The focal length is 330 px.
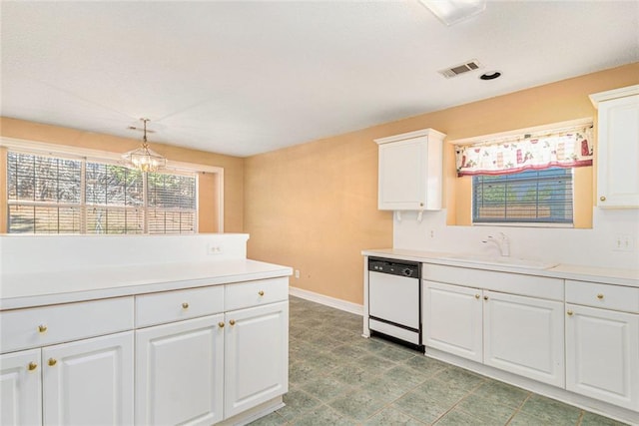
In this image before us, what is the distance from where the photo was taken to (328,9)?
186 cm

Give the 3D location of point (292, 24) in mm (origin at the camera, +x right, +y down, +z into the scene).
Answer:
(-169, -1158, 2008)

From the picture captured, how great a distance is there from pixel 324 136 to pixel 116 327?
12.3 ft

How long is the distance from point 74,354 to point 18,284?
42 centimetres

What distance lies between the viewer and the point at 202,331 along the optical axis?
1.77 meters

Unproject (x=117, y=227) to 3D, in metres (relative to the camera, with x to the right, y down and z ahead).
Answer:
(-3.09, 0.23, 5.00)

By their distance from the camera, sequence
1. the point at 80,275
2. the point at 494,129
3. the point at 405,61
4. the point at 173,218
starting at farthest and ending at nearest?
the point at 173,218 → the point at 494,129 → the point at 405,61 → the point at 80,275

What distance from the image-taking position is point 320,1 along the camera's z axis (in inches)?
70.7

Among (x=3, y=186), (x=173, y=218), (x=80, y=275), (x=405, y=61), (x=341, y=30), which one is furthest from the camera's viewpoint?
(x=173, y=218)

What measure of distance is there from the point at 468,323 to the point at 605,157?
1579 mm

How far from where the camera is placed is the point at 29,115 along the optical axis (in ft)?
12.7

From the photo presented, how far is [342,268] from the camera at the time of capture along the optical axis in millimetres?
4512

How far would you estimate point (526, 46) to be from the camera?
7.35ft

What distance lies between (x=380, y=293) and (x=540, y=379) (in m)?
1.44

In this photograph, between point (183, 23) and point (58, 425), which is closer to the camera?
point (58, 425)

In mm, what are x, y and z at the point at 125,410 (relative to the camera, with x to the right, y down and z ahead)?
(-908, 924, 1529)

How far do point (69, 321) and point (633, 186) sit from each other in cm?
336

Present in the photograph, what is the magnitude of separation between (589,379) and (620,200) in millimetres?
1226

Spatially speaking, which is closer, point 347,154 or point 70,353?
point 70,353

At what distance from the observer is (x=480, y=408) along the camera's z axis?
218 cm

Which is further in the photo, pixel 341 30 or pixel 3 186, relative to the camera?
pixel 3 186

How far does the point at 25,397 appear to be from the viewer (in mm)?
1305

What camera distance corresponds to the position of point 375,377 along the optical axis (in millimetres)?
2588
